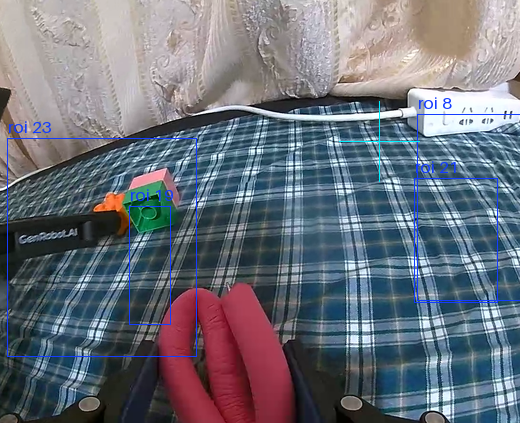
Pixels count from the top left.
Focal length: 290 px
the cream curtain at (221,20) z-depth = 0.284 m
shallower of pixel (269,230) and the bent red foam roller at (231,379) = the bent red foam roller at (231,379)
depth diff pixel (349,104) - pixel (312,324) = 0.209 m
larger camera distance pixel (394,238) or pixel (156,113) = pixel (156,113)
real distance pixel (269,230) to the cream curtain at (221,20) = 0.254 m
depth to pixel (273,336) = 0.101 m
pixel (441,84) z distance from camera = 0.243 m
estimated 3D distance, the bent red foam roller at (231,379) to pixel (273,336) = 0.022 m
